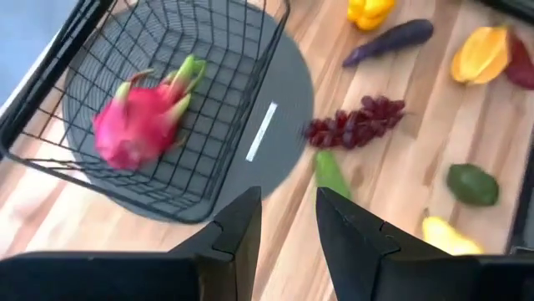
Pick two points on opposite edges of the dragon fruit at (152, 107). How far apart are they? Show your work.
Real size ≈ 18.2 cm
Edges: (108, 164), (193, 56)
Size in the image = √((193 − 108)² + (164 − 56)²) = 137 px
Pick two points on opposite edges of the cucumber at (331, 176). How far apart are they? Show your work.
Real size ≈ 3.8 cm
Edges: (316, 184), (341, 172)
Size in the image = √((341 − 316)² + (184 − 172)²) = 28 px
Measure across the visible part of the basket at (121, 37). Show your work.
Real size ≈ 30.2 cm
Edges: (52, 43), (247, 119)
Size in the image = √((247 − 52)² + (119 − 43)²) = 209 px
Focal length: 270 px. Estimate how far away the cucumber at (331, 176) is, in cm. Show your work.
Distance from the camera = focal length × real size ÷ size in the image = 270 × 3.8 ÷ 28 = 36.6 cm
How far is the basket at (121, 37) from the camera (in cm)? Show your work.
Distance from the camera = focal length × real size ÷ size in the image = 270 × 30.2 ÷ 209 = 39.0 cm
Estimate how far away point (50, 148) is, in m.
0.38
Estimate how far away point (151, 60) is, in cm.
41.5
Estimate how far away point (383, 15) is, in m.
0.42
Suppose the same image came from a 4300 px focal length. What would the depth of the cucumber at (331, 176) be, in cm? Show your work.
Distance from the camera = focal length × real size ÷ size in the image = 4300 × 3.8 ÷ 28 = 583.6 cm
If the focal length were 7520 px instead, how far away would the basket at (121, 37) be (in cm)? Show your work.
Distance from the camera = focal length × real size ÷ size in the image = 7520 × 30.2 ÷ 209 = 1086.6 cm
